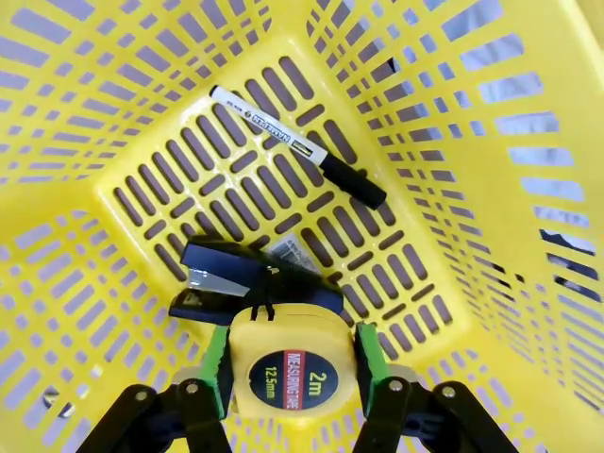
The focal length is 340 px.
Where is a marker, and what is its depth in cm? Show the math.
Location: (338, 172)
Opposite edges: (215, 86), (381, 203)
Size in the image = √((381 - 215)² + (203 - 86)²) = 203 px
True size ≈ 14.4 cm
Depth = focal length · true size / size in the image = 340 · 14.4 / 203 = 24.1 cm
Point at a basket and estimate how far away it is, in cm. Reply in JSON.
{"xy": [106, 170], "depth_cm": 24.4}
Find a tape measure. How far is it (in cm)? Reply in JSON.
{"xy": [294, 368], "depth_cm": 12.9}
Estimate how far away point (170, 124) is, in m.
0.238
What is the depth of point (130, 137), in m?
0.226
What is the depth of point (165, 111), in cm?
22.5
